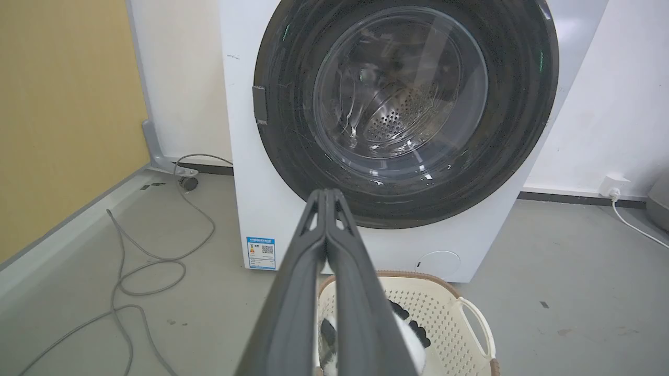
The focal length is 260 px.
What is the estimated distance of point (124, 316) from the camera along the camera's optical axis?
22.35 inches

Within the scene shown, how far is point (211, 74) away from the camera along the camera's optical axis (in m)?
0.937

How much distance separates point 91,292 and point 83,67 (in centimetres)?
61.9

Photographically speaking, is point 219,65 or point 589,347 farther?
point 219,65

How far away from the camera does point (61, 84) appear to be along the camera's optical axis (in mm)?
639

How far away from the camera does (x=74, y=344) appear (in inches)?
19.74

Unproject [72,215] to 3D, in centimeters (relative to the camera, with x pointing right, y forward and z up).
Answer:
(-75.8, 71.8, -9.2)

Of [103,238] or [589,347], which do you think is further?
[103,238]

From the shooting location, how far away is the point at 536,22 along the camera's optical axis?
0.341 metres

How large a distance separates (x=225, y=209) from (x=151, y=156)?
15.90 inches

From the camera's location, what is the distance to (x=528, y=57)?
0.371 meters

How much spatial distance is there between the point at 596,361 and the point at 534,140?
57.1cm

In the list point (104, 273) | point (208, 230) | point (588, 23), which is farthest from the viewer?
point (208, 230)

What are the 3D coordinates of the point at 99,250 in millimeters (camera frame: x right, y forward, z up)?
(-680, 725, -197)

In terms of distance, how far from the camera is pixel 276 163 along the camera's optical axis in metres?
0.476

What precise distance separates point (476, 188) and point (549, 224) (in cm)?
80.1

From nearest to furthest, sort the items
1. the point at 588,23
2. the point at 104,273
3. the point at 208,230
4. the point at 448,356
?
the point at 588,23
the point at 448,356
the point at 104,273
the point at 208,230

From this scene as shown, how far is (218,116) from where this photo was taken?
101.8 cm

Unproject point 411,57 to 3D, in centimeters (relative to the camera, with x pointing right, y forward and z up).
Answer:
(14.0, 44.4, 22.3)

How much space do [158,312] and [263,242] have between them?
0.290 metres

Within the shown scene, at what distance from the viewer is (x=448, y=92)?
0.478 meters

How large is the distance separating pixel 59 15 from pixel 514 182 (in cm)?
116.7

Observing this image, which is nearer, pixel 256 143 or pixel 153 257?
pixel 256 143
